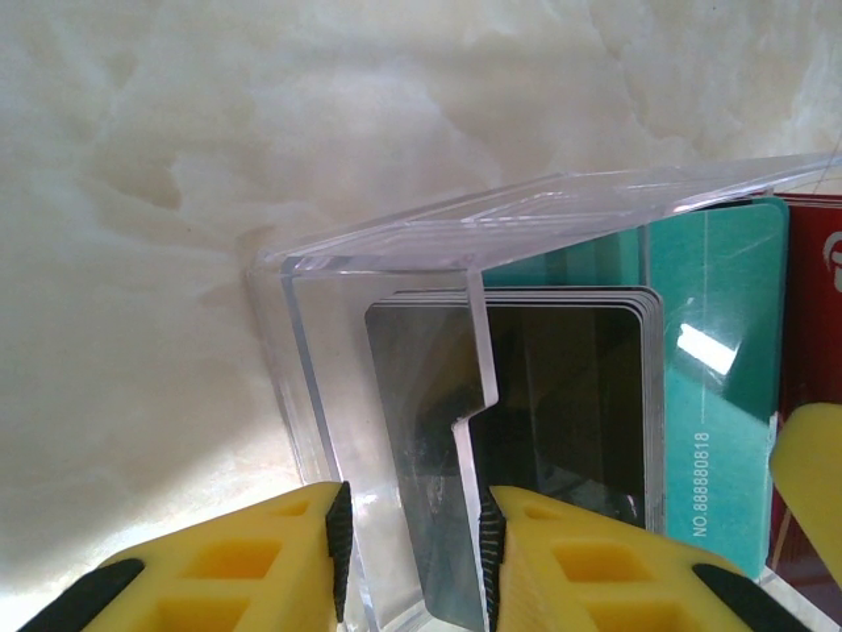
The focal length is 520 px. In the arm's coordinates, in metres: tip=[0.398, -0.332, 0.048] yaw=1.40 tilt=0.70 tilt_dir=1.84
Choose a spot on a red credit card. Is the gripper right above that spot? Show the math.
Red credit card: pixel (811, 369)
Spot straight below the gripper: (333, 450)
Offset right in the picture ≈ 0.071 m
Offset up in the picture ≈ 0.022 m
Picture right, in the arm's axes = (cos(yaw), sin(yaw)) = (cos(1.40), sin(1.40)) = (0.170, 0.985)
Picture up, in the arm's axes = (-sin(yaw), cos(yaw)) = (-0.985, 0.170)
Move = offset right × picture right + offset up × picture up = 0.071 × (0.170, 0.985) + 0.022 × (-0.985, 0.170) = (-0.010, 0.074) m
Goal = tip + move = (0.398, -0.332) + (-0.010, 0.074) = (0.388, -0.258) m
Length of the move = √((-0.010)² + 0.074²) = 0.075 m
Lined up (within 0.02 m)? 0.075 ≥ 0.02, so no
